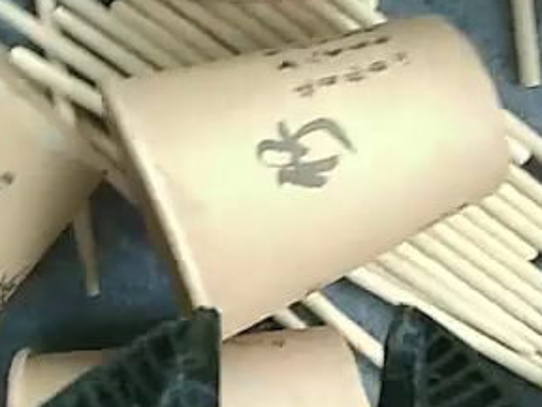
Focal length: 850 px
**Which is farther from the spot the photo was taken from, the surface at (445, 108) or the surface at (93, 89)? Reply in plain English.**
My answer is the surface at (93, 89).

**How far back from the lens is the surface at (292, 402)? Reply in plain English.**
The camera is 0.217 m from the surface at (292, 402).

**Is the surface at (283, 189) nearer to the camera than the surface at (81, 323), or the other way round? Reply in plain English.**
The surface at (283, 189).

